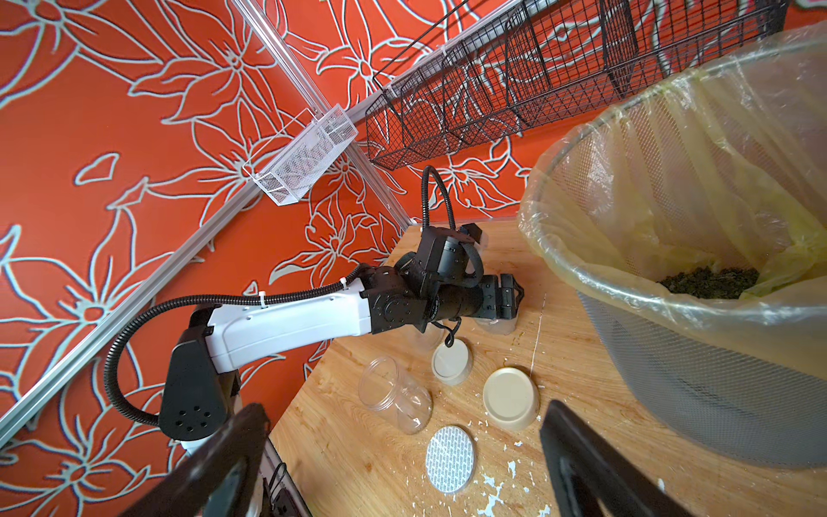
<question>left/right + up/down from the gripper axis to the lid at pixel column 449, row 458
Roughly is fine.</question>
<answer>The in-plane displacement from the gripper axis to the lid at pixel column 449, row 458 amounts to 7 centimeters to the right and 38 centimeters down.</answer>
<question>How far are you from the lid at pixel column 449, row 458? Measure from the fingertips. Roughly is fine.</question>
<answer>From the fingertips, the distance to the lid at pixel column 449, row 458 comes to 43 centimeters.</answer>
